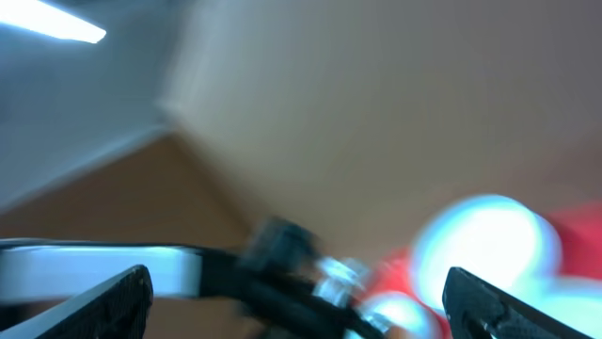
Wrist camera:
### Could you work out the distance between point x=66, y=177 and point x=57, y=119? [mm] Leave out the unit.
574

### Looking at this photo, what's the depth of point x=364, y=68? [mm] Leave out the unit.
626

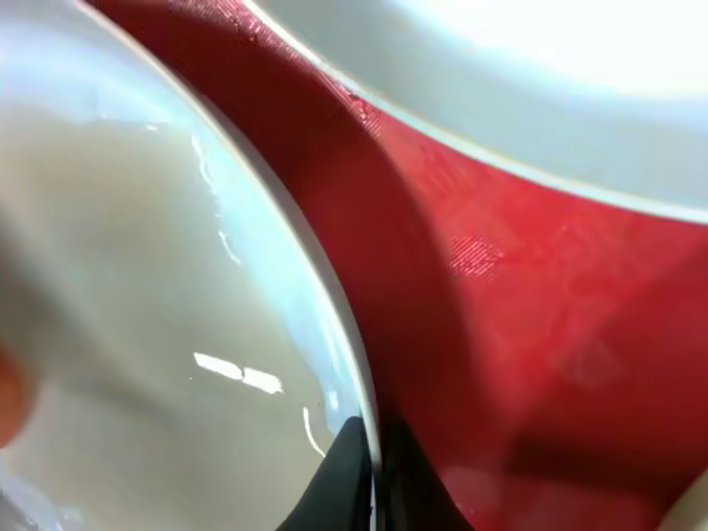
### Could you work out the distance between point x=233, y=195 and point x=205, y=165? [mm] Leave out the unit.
7

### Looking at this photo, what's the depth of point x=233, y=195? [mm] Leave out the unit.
86

